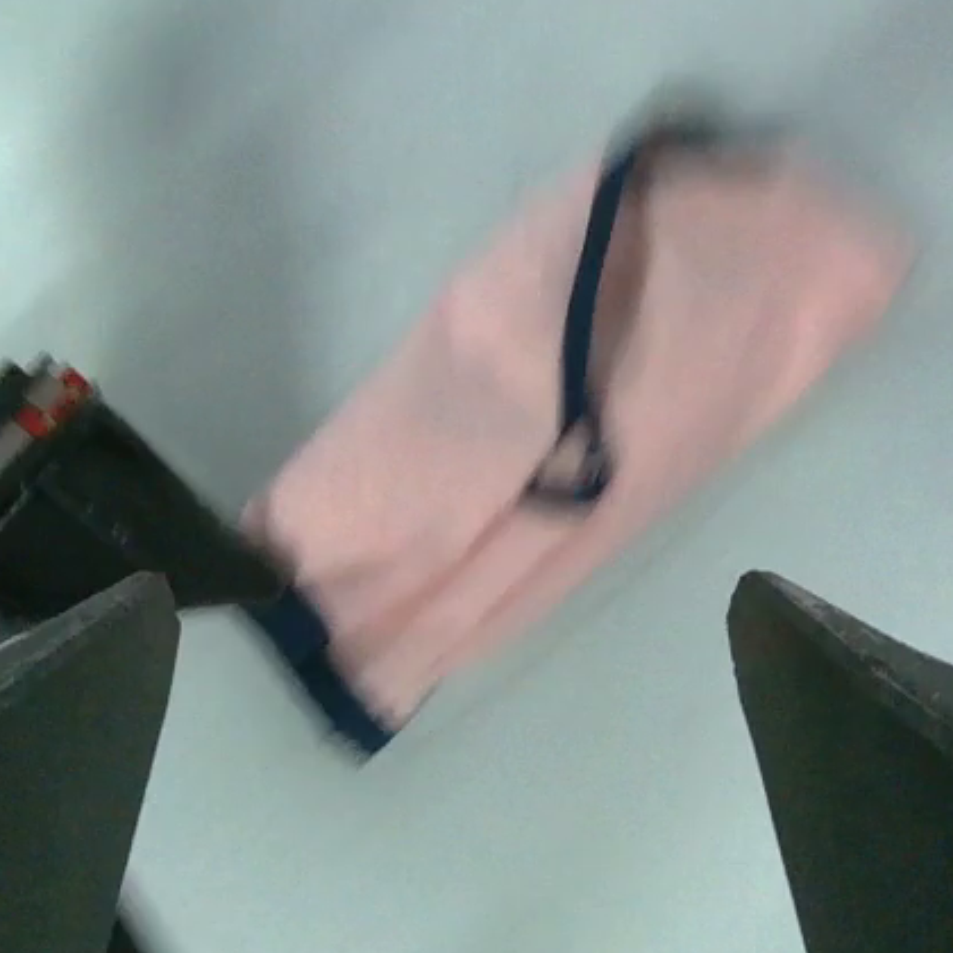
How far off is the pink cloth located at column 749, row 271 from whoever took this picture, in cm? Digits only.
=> 29.0
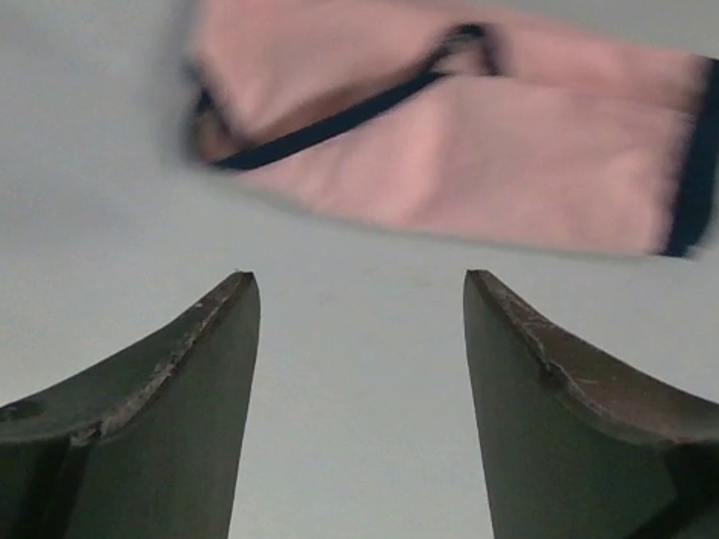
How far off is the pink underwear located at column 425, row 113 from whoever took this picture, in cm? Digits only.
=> 27.8
